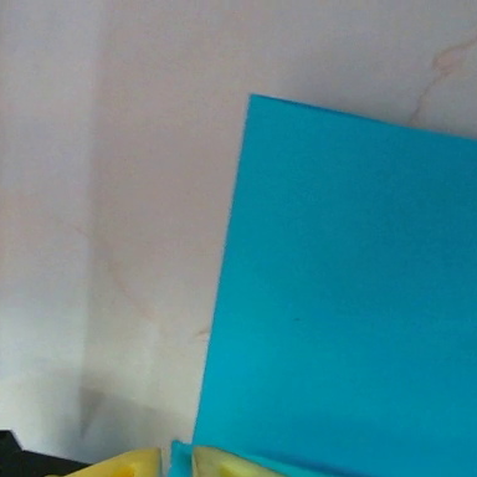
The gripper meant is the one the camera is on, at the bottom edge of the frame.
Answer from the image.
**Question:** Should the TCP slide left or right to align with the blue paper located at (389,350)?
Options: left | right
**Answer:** right

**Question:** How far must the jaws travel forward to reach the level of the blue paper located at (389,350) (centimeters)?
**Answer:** 0.6 cm.

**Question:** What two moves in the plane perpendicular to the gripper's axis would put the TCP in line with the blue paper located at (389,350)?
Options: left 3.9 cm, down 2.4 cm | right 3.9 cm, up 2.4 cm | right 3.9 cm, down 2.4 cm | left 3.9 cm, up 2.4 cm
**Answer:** right 3.9 cm, up 2.4 cm

